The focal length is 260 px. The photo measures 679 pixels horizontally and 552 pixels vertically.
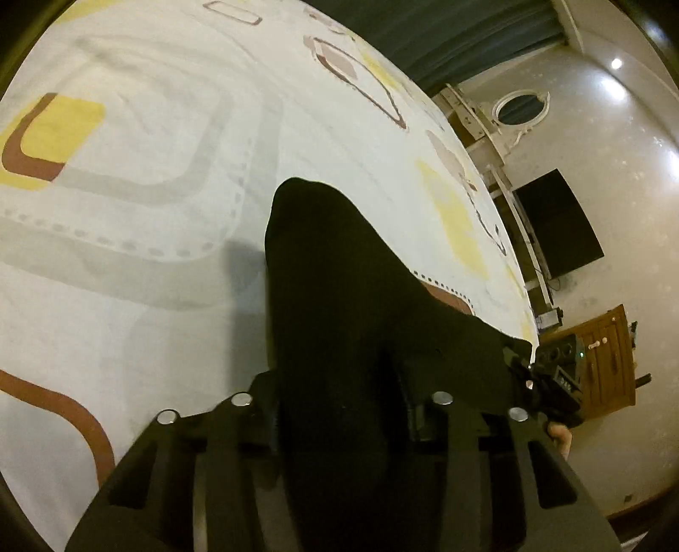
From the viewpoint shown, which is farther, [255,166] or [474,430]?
[255,166]

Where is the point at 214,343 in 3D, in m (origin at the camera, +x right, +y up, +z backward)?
(-0.053, -0.024, -0.096)

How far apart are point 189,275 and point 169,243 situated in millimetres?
18

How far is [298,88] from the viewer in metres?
0.226

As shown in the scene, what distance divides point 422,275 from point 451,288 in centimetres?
6.8

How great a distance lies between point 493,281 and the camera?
451mm

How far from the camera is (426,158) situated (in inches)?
17.31

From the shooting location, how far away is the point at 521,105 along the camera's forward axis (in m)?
1.822

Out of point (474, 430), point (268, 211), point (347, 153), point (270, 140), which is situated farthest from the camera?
point (347, 153)

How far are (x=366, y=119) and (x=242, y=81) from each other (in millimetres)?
197

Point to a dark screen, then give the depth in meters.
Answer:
(556, 225), 1.417 meters

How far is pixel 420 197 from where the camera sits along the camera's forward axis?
1.046ft

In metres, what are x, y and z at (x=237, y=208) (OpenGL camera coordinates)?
(-0.056, 0.041, -0.127)

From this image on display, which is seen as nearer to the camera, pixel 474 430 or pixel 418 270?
pixel 474 430

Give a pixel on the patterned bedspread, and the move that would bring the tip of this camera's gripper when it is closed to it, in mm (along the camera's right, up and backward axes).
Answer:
(127, 255), offset (-89, 47, 50)

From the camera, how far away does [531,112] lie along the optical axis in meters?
1.735

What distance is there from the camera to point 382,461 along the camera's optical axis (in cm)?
6.3

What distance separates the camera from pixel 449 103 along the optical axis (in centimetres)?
209.8

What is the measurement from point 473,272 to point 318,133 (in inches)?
11.87
